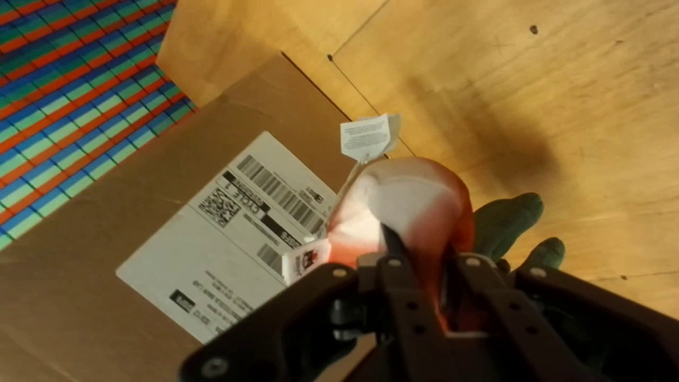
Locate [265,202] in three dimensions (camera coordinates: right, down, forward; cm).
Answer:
(-5.8, 0.7, 29.9)

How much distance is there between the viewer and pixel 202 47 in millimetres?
419

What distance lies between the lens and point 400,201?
6.01 inches

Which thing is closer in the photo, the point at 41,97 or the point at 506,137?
the point at 506,137

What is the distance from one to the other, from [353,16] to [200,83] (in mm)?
232

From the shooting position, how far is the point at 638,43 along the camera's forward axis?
0.23m

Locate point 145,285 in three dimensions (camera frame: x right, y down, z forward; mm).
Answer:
(-120, 56, 239)

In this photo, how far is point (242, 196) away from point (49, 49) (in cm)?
59.3

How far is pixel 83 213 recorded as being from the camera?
235 millimetres

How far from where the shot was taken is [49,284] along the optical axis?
215 mm

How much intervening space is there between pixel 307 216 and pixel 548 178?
198mm

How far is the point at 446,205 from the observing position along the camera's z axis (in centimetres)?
15.1

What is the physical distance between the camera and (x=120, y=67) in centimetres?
70.1

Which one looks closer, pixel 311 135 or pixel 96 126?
pixel 311 135

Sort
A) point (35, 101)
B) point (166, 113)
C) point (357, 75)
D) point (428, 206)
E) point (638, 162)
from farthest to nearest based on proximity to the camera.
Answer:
point (166, 113), point (35, 101), point (357, 75), point (638, 162), point (428, 206)

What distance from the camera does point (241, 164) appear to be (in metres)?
0.30

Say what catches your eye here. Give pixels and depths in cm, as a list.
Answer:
- red toy [419, 196]: 15.2 cm

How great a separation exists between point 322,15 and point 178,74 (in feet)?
0.77
